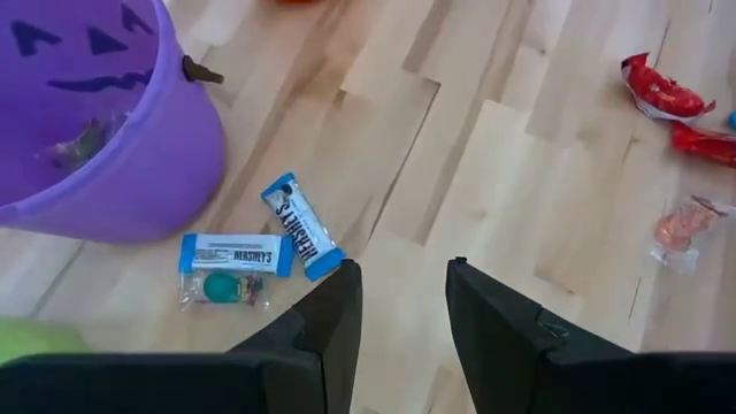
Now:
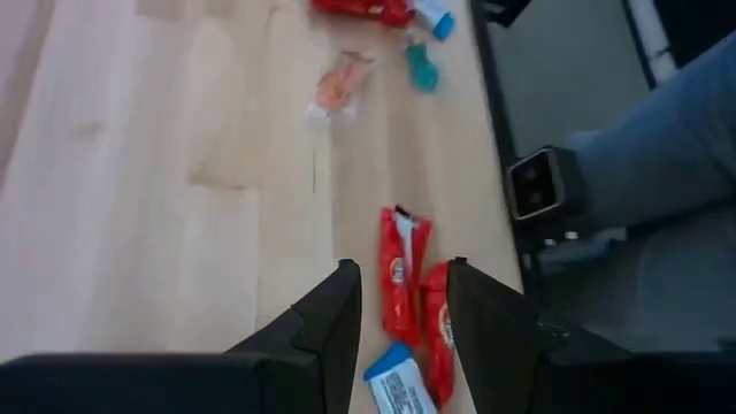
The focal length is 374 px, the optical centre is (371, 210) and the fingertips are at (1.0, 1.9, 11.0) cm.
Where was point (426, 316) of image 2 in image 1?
out of view
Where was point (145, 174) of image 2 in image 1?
[506, 259]
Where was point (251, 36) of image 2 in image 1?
[608, 163]
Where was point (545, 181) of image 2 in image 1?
out of view
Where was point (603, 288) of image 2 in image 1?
out of view
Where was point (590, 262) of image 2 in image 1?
out of view
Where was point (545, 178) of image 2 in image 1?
out of view
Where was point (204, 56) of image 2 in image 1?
[566, 175]
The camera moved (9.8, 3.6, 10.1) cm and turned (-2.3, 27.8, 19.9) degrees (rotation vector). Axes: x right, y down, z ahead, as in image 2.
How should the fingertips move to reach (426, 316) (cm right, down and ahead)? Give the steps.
In image 1: out of view, so can't triangulate
Estimated depth ≈ 23.5 cm
Right of the camera = (x - centre x) * depth / focal length = (426 - 371) * 23.5 / 374 = 3.5 cm
Down from the camera = (y - centre y) * depth / focal length = (316 - 210) * 23.5 / 374 = 6.7 cm
From the fingertips = (right, down, depth) - fingertips = (3.5, 6.7, 23.5) - (1.0, 1.9, 11.0) = (2.5, 4.8, 12.5) cm
Is that point where the fingertips would close? no
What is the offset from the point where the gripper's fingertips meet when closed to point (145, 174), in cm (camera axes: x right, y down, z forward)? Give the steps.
In image 1: (506, 259)
Lens distortion: small
Without the rotation = (506, 259) rotated by (2.3, -27.8, -19.9) degrees = (328, 226)
Shift in x = 328 - 145 = 183 px
Pixels from centre = 328 - 371 = -43 px
Depth = (focal length * move right - pixels from centre * move ahead) / shift = (374 * 9.8 - (-43) * 10.1) / 183 = (3665.2 - (-434.3)) / 183 = 4099.5 / 183 = 22.4 cm
Right of the camera ≈ -13.7 cm
Down from the camera ≈ -2.2 cm
From the fingertips = (right, down, depth) - fingertips = (-13.7, -2.2, 22.4) - (1.0, 1.9, 11.0) = (-14.7, -4.1, 11.4) cm
Is that point where the fingertips would close? no
